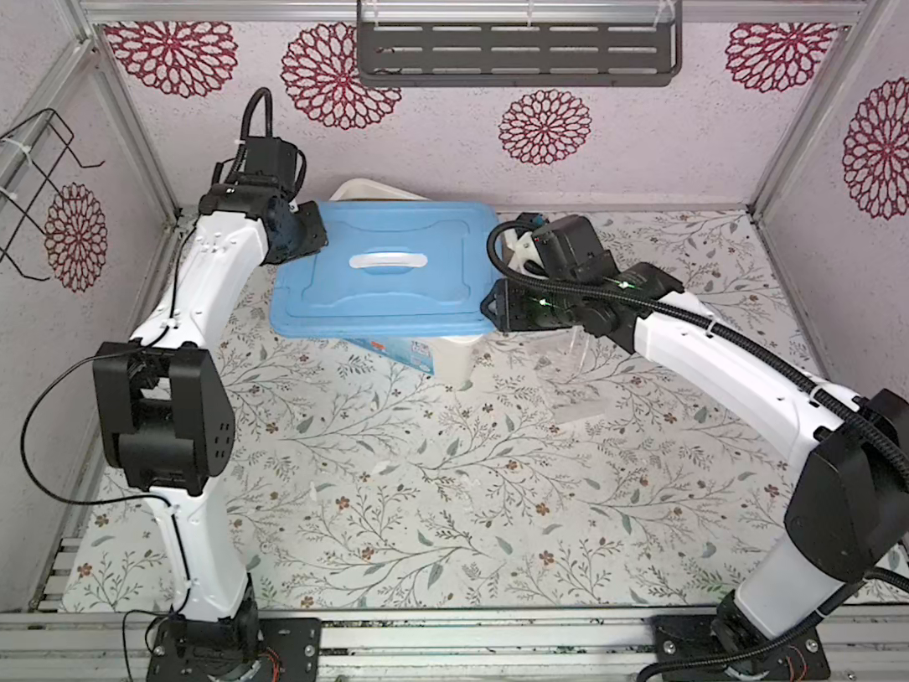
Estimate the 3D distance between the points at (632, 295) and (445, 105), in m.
0.63
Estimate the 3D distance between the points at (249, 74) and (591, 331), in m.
0.75
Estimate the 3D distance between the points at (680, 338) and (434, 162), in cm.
74.4
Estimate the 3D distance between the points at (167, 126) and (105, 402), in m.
0.74
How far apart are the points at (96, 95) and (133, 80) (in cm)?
6.3
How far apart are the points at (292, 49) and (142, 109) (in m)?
0.30
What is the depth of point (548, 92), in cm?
109.6
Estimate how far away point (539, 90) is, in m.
1.09
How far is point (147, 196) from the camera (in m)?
1.22
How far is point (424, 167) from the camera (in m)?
1.21
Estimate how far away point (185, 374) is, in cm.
50.2
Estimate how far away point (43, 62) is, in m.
0.90
